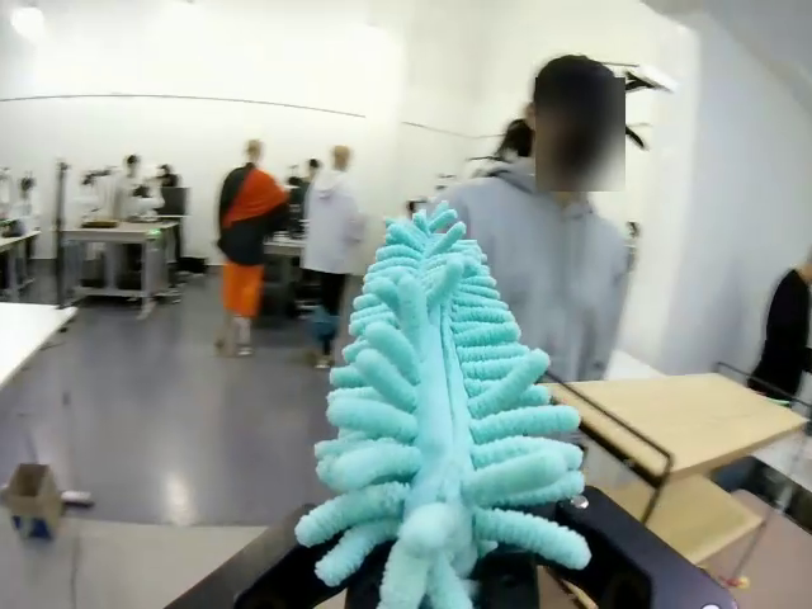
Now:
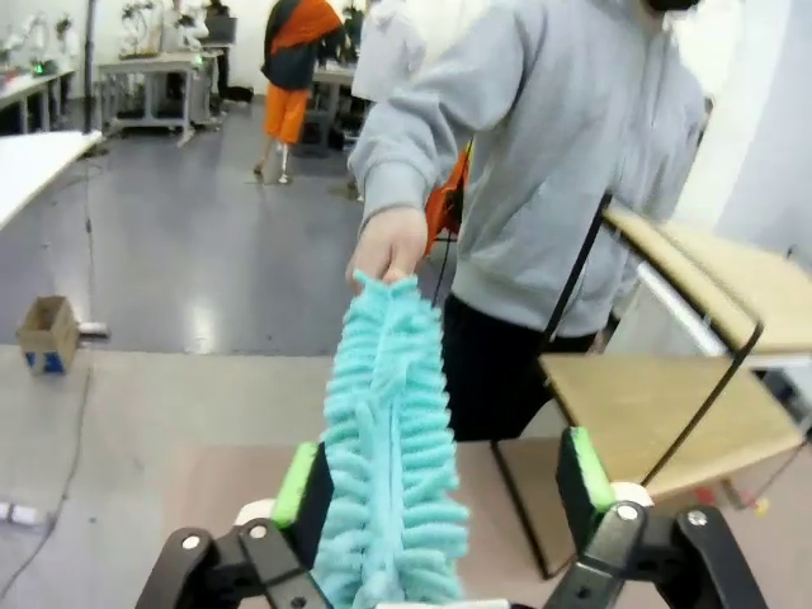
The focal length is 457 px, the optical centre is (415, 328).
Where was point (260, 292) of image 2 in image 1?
[234, 464]
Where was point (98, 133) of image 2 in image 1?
[73, 308]
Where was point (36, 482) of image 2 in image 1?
out of view
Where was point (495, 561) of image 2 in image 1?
out of view
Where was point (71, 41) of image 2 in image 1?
[35, 200]
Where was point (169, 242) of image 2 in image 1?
[140, 416]
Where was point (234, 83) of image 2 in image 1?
[188, 253]
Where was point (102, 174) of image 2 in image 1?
[67, 342]
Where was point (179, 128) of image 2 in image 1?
[140, 299]
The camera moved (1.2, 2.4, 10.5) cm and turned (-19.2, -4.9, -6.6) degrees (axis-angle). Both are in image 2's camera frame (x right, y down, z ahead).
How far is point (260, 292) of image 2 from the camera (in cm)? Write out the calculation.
Match in image 1: (234, 464)
Lens distortion: too large to triangulate
Estimated depth: about 215.4 cm
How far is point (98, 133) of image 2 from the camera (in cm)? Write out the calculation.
Match in image 1: (73, 308)
Lens distortion: too large to triangulate
Estimated depth: about 125.2 cm
